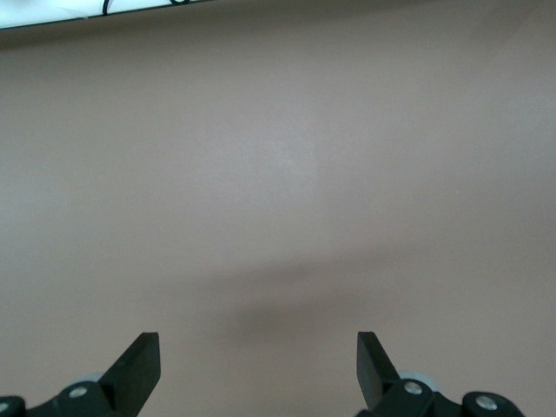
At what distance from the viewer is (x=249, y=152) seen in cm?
53.8

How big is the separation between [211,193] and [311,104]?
213mm

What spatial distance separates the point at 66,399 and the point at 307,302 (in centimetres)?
47.3

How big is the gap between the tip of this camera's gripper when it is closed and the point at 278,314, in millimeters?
408

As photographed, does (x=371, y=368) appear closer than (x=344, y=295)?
Yes

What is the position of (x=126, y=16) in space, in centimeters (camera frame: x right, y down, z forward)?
(-25.3, -32.0, 54.6)

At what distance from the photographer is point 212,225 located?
1.790 ft

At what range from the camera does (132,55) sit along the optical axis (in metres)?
0.536

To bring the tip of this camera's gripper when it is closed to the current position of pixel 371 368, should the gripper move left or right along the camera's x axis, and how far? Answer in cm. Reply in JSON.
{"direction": "right", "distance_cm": 4.4}

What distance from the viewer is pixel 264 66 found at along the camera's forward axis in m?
0.532

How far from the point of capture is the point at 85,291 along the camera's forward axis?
0.552 meters

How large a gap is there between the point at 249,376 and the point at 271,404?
0.059 meters

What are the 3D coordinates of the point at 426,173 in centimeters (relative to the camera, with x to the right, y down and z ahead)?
(23.3, -6.2, 53.5)

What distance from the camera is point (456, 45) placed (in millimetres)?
523

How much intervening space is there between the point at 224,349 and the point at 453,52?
1.979 ft

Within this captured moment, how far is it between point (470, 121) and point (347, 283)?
32.4cm

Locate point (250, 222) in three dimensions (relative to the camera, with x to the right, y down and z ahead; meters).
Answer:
(-0.049, 0.017, 0.545)

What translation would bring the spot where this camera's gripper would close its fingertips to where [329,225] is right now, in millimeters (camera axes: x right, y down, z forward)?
(89, -41, 380)

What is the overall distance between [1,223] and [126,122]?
0.267 m

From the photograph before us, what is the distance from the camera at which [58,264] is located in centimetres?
55.2

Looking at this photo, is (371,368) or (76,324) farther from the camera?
(76,324)

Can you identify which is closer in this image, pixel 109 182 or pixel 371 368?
pixel 371 368

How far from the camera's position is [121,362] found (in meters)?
0.123

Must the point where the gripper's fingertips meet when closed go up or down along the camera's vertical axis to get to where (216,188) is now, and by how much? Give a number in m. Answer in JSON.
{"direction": "up", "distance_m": 0.100}

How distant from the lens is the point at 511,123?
529 millimetres
